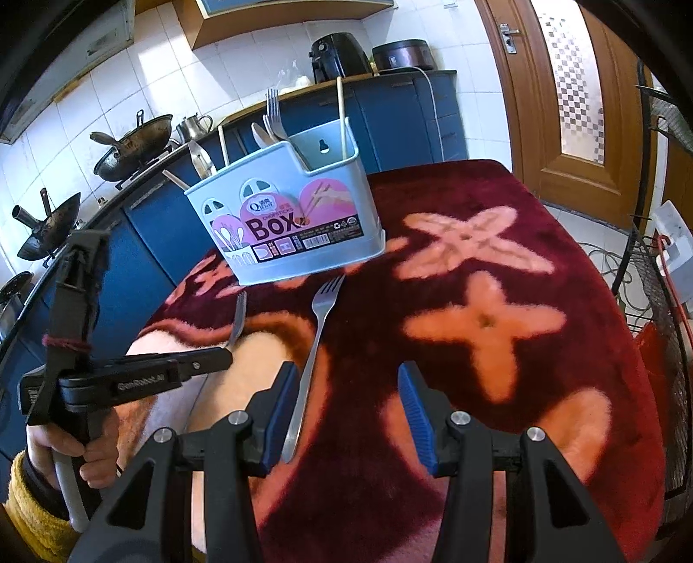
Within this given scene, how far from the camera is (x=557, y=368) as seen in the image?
117 millimetres

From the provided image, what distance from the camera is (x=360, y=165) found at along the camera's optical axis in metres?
0.23

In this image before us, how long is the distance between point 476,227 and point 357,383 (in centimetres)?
20.5

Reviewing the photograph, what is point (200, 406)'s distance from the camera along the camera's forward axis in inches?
7.27

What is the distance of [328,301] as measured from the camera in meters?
0.22

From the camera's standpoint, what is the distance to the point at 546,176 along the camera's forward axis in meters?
1.03

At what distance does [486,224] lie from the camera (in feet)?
0.82

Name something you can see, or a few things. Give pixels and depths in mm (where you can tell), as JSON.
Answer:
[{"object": "blue kitchen counter", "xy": [390, 113], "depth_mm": 886}, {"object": "fork", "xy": [237, 316], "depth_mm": 255}, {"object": "wire rack", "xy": [663, 303]}, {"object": "wooden door", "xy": [563, 87]}]

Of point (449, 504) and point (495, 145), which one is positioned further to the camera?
point (495, 145)

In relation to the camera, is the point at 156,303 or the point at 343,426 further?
the point at 156,303

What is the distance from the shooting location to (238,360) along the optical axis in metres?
0.21

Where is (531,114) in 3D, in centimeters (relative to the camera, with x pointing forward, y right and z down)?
(85.1, 93.8, -94.8)

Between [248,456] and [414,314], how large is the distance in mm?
151

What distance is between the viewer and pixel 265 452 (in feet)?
0.21

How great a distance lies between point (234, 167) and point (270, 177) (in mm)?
38

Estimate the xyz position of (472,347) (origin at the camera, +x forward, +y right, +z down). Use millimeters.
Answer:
(152, 78, 29)

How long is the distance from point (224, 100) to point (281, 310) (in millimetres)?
1235

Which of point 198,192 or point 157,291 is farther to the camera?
point 157,291
